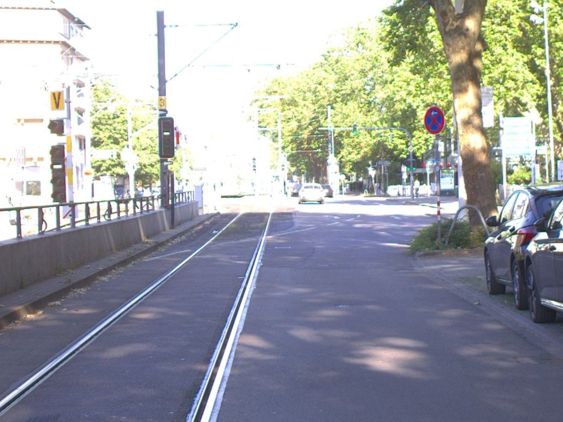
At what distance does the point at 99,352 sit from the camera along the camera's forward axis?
14156mm

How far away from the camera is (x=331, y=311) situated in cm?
1828

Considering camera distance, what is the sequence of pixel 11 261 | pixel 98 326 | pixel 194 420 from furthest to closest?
pixel 11 261, pixel 98 326, pixel 194 420

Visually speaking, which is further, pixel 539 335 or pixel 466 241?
pixel 466 241

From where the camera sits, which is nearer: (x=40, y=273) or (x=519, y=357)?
(x=519, y=357)

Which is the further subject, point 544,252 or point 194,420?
point 544,252

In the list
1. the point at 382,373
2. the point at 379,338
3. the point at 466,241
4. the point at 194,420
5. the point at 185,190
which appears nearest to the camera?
the point at 194,420

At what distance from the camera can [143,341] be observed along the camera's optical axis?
15043 millimetres

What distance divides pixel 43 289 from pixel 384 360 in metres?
8.12

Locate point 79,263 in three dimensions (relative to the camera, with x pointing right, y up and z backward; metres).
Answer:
(-3.30, -0.86, -26.34)

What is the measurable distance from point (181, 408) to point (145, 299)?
34.4 feet

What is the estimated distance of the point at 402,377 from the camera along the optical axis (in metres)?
12.4

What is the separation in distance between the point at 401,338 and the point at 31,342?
349cm

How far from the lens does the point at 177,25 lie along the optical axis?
51.7m

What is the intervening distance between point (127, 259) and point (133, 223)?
6.46m

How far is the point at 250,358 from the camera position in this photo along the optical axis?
44.1 ft

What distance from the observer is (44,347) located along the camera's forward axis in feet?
48.6

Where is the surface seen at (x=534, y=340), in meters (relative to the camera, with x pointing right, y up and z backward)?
(2.36, -1.20, -14.96)

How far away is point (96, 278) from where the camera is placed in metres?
24.2

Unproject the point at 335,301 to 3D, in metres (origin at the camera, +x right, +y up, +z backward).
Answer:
(0.66, -1.10, -19.52)

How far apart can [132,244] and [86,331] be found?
18.2m

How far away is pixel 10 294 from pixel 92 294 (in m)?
2.22

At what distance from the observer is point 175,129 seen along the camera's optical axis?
51544mm
